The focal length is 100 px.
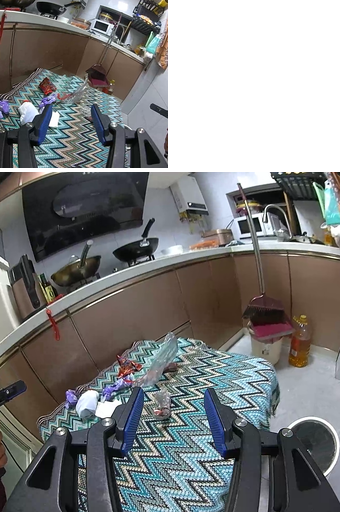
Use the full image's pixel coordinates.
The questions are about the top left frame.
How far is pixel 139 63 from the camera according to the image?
1.213m

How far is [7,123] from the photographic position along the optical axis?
0.756ft

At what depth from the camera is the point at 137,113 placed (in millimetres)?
1103

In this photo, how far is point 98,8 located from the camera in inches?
59.43

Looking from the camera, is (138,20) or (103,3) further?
(103,3)

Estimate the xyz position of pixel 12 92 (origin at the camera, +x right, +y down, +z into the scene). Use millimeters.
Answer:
(-310, 41, 342)

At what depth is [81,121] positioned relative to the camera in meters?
0.387

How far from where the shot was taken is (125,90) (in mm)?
1438

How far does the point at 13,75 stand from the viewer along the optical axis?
412mm

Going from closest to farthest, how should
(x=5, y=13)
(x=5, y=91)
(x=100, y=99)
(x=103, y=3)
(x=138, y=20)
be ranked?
(x=5, y=13) → (x=5, y=91) → (x=100, y=99) → (x=138, y=20) → (x=103, y=3)

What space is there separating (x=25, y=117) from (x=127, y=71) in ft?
4.534

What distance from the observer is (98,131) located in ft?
0.286

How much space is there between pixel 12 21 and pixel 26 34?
0.123 metres

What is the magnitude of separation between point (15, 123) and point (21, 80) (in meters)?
0.321

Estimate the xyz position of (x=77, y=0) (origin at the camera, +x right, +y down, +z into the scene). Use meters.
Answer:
(-0.057, -1.427, 1.198)

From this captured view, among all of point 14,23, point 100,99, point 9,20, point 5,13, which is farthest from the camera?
point 100,99

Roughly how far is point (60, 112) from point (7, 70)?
326 mm

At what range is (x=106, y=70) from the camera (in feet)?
4.621

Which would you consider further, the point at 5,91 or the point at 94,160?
the point at 5,91

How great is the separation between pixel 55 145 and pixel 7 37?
449mm

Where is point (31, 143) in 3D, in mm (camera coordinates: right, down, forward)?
(-42, 50, 61)

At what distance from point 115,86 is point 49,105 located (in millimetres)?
1458

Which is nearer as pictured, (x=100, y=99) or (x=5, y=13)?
(x=5, y=13)
